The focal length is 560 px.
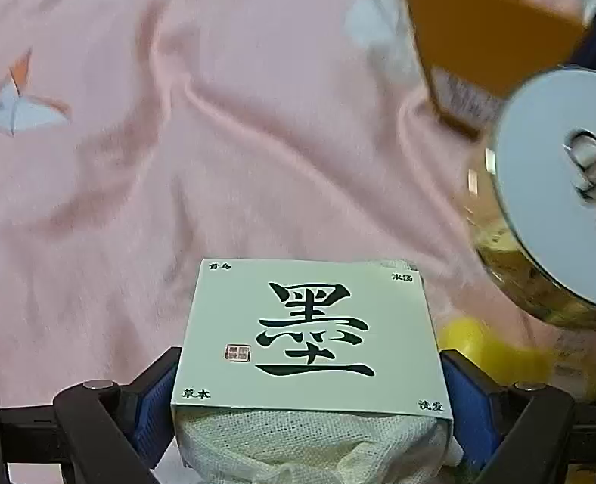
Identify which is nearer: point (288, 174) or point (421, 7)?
point (421, 7)

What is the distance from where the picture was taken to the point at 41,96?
0.40 metres

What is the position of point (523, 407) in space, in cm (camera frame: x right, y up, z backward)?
(4.3, -3.2, -10.0)

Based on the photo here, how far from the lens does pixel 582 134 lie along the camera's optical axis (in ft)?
0.46

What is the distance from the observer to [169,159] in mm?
316

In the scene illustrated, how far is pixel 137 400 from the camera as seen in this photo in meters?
0.11

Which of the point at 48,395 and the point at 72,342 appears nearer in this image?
the point at 48,395

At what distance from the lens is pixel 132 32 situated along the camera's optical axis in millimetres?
399

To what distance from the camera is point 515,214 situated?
132mm

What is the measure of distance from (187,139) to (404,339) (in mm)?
227

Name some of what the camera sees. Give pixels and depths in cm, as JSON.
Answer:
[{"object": "orange box", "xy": [518, 30], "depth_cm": 22.1}, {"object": "cream box", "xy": [311, 338], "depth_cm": 13.9}, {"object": "bed", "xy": [134, 115], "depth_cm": 35.0}]

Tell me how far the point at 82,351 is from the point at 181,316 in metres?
0.05

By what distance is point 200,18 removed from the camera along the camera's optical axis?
15.25 inches

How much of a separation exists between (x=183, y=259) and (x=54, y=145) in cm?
14.8

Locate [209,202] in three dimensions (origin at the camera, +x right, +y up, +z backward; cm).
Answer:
(-4.7, 2.1, -29.7)

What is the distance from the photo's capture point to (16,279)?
0.25 metres

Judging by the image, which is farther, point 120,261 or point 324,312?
point 120,261

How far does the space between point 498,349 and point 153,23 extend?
1.127ft
